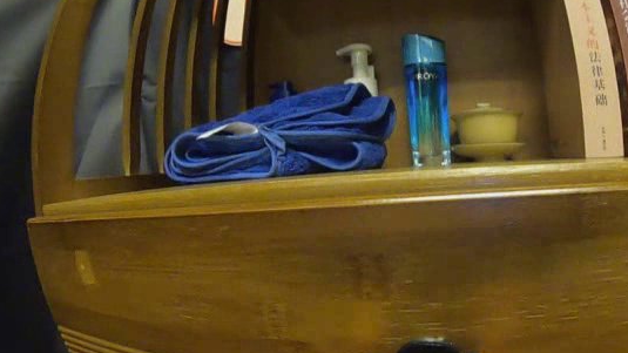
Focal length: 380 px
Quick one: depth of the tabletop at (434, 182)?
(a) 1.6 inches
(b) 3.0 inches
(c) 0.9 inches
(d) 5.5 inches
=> d
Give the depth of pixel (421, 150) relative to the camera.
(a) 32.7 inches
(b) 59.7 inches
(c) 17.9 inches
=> c
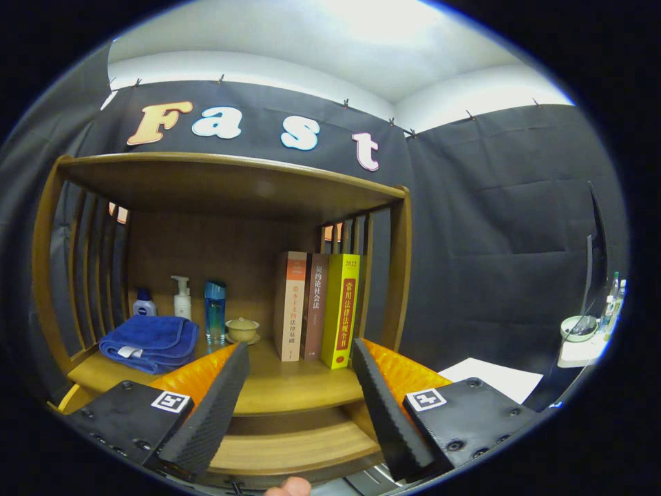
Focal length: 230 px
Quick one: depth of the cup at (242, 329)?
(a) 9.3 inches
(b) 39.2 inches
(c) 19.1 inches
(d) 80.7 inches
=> c
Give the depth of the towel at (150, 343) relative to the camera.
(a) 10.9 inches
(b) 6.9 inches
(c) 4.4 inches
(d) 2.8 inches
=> a
